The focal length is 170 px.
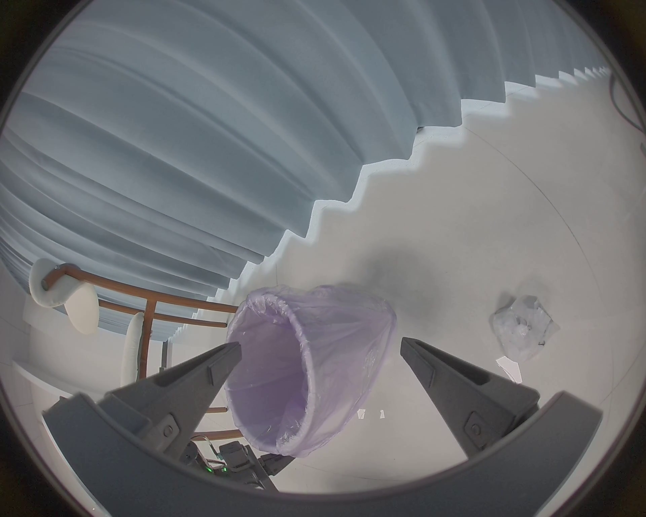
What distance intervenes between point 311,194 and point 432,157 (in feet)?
1.263

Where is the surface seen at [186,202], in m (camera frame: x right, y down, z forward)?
(-0.395, -0.164, 0.409)

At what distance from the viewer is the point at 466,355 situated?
230 millimetres

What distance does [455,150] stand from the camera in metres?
0.337

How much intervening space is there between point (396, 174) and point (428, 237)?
0.211 metres

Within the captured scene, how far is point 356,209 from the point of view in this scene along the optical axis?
499mm

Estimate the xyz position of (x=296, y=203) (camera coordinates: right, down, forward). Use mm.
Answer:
(-84, -179, 541)

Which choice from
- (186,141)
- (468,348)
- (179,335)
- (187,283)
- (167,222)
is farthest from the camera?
(179,335)

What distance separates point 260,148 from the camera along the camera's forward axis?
388 mm

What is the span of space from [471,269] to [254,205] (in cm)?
51.9

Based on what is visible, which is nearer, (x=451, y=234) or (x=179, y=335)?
(x=451, y=234)

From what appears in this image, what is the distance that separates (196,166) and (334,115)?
34.7 centimetres

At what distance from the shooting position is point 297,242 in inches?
24.46

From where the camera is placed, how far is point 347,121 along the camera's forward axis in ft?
1.173

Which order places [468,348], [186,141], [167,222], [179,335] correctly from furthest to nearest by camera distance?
[179,335] > [167,222] > [186,141] > [468,348]

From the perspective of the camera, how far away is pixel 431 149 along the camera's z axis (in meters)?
0.382

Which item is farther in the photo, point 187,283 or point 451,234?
point 187,283

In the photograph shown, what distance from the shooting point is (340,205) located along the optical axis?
1.786 ft

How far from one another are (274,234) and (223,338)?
614 millimetres

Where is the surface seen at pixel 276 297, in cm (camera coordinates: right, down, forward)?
(-6.3, 5.0, 22.7)

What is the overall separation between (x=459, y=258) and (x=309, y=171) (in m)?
0.404

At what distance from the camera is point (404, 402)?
26.6 cm

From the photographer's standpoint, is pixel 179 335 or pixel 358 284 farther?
pixel 179 335
